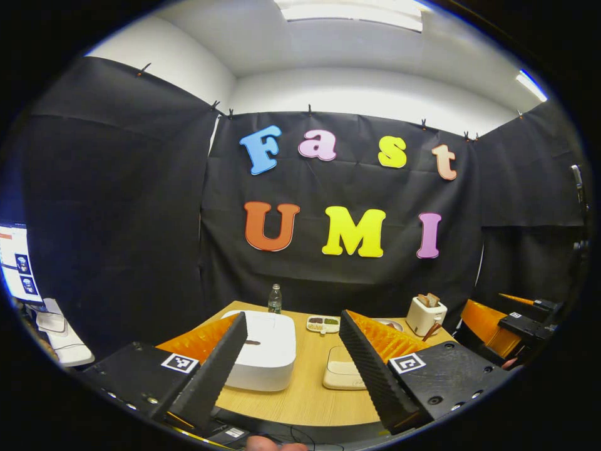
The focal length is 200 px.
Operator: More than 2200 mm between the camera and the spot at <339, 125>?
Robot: no
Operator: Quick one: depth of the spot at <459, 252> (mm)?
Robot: 849 mm
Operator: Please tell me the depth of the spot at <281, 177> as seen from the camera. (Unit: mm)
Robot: 1077 mm
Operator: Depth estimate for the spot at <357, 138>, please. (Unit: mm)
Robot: 1040 mm
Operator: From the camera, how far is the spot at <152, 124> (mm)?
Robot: 654 mm
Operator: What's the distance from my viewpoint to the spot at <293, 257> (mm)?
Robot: 1044 mm
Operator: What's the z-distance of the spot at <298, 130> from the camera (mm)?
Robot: 1087 mm
